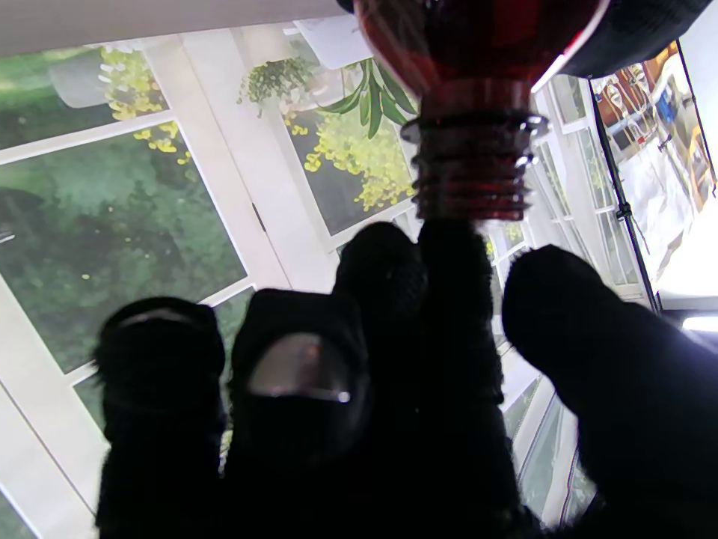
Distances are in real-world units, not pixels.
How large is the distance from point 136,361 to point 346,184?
0.563 metres

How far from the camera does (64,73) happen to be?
379mm

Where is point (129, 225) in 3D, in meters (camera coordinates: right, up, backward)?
(-0.242, 0.046, -0.414)

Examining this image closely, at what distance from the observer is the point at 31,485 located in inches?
13.87

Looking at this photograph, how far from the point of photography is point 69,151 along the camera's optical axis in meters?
0.380

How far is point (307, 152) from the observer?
1.841 feet

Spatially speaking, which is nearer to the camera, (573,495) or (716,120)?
(573,495)

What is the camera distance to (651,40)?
0.127m

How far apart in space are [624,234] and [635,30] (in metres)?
1.329

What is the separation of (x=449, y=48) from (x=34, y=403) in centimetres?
44.7

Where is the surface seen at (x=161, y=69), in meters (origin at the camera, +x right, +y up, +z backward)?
(-0.221, 0.224, -0.440)

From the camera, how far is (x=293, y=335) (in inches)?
2.39

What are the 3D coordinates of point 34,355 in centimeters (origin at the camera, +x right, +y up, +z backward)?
(-29.8, -7.9, -35.5)

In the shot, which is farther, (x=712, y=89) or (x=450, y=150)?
(x=712, y=89)

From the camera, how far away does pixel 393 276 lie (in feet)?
0.255

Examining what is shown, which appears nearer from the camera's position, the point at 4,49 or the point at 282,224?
the point at 4,49

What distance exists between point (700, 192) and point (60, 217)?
3.255 meters

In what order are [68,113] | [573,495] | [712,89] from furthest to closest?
[712,89] → [573,495] → [68,113]

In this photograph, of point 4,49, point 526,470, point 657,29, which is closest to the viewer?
point 657,29

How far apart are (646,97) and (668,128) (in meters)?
0.284

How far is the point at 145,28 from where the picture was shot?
1.319 ft

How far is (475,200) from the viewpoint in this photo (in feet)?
0.310

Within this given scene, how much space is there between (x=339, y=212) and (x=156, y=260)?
26.6 cm
